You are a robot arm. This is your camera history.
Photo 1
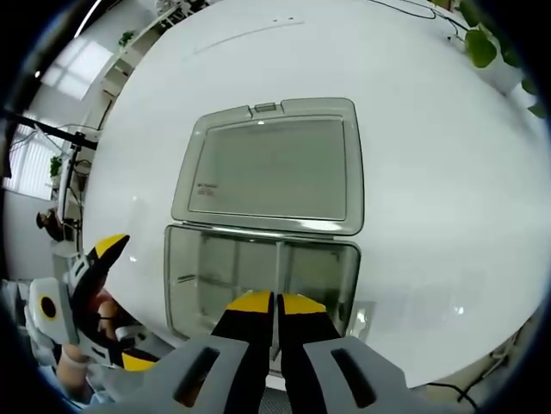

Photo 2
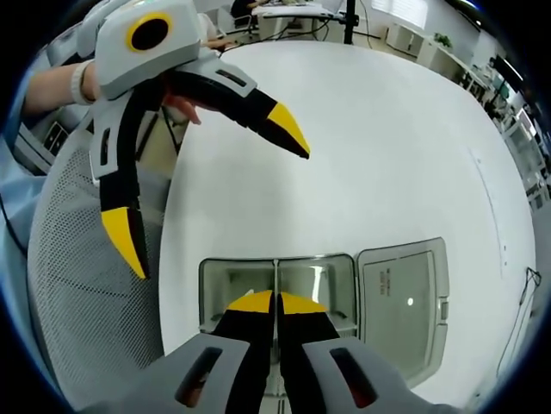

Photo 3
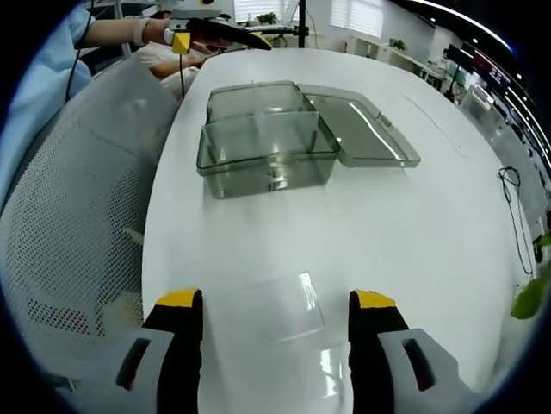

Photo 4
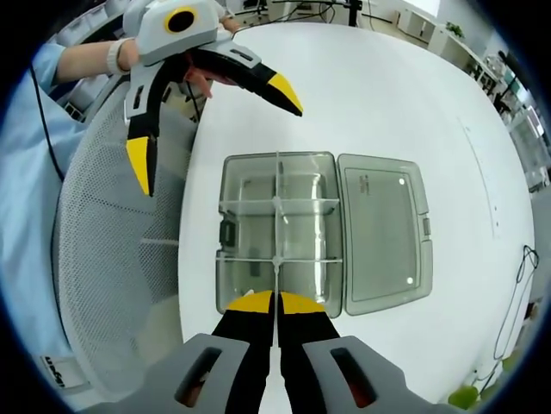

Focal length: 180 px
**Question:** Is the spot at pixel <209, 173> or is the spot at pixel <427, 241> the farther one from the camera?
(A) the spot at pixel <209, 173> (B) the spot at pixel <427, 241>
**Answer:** A

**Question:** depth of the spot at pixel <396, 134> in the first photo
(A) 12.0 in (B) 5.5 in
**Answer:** B

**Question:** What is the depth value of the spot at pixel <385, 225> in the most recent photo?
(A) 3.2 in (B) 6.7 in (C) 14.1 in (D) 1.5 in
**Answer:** B

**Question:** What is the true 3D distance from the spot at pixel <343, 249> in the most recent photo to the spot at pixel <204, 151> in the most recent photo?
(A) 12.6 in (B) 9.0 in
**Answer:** B

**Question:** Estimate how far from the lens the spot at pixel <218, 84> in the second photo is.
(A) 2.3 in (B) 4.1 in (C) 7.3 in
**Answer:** B

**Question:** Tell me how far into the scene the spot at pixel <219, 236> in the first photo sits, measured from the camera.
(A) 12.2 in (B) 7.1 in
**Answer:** B

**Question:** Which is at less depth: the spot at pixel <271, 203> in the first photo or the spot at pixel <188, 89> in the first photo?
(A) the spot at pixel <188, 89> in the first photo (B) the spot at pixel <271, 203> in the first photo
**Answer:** B

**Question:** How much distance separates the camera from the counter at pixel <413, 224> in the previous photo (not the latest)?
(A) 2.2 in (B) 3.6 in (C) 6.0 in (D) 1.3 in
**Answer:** C

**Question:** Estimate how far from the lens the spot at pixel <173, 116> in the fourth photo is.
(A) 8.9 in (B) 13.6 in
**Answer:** A

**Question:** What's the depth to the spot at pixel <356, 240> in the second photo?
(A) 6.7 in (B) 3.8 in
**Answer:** A

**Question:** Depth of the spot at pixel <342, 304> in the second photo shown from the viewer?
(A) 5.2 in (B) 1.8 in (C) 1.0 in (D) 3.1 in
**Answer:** A

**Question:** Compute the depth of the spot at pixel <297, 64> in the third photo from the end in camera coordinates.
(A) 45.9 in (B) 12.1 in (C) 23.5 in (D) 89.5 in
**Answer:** B

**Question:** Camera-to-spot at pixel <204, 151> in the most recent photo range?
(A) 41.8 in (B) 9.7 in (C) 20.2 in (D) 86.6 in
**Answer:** B

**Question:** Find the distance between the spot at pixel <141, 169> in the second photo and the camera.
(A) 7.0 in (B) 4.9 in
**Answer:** A

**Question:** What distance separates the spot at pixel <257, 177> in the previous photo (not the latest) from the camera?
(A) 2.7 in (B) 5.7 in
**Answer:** B

